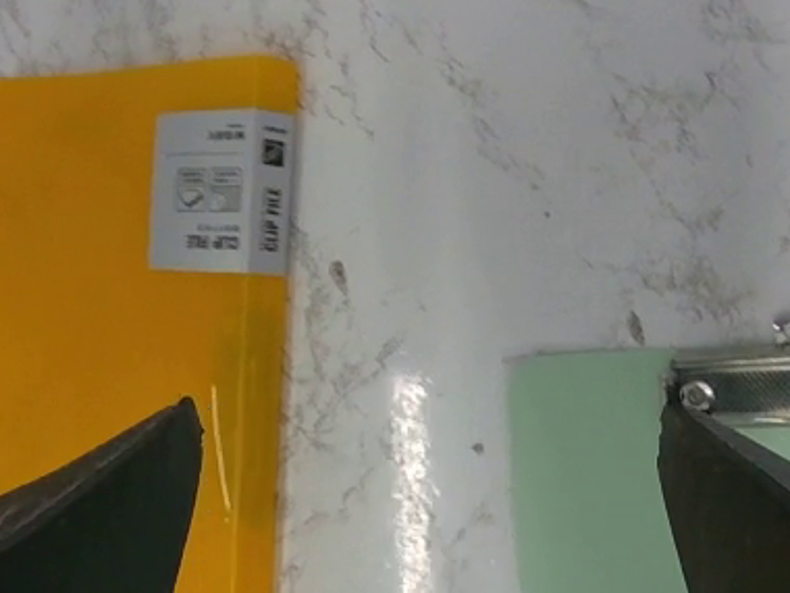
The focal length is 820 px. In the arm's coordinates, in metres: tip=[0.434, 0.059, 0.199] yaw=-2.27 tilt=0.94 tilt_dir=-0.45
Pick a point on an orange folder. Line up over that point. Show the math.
Orange folder: pixel (40, 331)
Where the gripper would land: (577, 379)
Offset right in the image ~ -0.265 m
Offset up in the image ~ 0.021 m
Image right, in the arm's axes = (cos(yaw), sin(yaw)) = (cos(-2.27), sin(-2.27)) = (-0.644, -0.765)
Image up, in the arm's axes = (-sin(yaw), cos(yaw)) = (0.765, -0.644)
Move = offset right * image right + offset up * image up = -0.265 * (-0.644, -0.765) + 0.021 * (0.765, -0.644) = (0.187, 0.189) m
Target = tip + move = (0.434, 0.059) + (0.187, 0.189) = (0.621, 0.248) m
Length of the move = sqrt(0.187**2 + 0.189**2) = 0.266 m
Lined up already (within 0.02 m)? 0.266 >= 0.02, so no
